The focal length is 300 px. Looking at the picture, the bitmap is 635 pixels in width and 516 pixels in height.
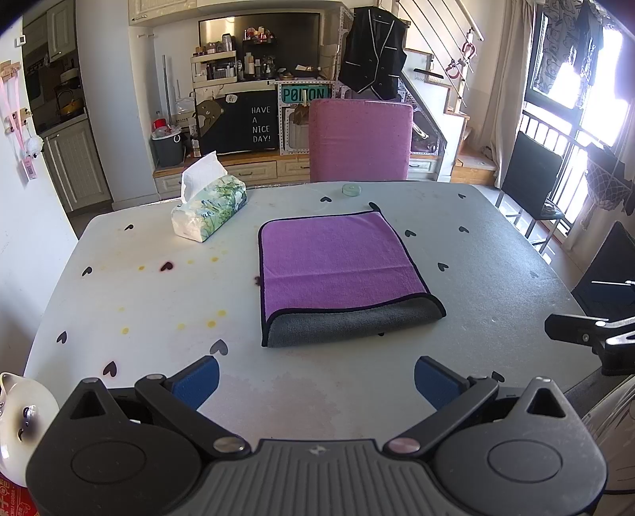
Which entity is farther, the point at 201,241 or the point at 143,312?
the point at 201,241

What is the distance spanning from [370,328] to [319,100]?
5.745 feet

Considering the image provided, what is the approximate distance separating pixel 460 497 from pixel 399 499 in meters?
0.012

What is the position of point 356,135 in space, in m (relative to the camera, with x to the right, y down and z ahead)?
(0.274, -1.041, 1.815)

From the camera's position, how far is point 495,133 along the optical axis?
7.567 ft

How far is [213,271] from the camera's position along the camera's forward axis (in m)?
0.529

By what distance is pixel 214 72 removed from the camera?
1588 millimetres

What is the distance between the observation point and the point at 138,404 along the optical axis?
8.0 centimetres

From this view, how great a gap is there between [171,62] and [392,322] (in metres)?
2.609

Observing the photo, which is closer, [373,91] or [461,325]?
[461,325]

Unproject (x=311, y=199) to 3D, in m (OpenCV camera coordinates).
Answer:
(-0.012, -0.222, 0.711)

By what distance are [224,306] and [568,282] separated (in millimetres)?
2402

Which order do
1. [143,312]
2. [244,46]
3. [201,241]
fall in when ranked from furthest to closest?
1. [244,46]
2. [201,241]
3. [143,312]

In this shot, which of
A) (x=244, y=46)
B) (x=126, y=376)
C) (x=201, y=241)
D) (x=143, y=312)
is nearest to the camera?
(x=126, y=376)

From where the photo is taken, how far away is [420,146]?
2.207 metres

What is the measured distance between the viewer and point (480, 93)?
2.179 meters

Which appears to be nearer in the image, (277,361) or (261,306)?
(277,361)

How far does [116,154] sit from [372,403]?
239.6cm

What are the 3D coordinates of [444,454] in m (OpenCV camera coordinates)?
(0.029, 0.037, 0.055)

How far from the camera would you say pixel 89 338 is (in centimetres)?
40.5

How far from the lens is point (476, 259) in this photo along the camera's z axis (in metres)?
0.583

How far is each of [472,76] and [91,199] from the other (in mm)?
3735

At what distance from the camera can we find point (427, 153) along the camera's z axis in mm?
2268
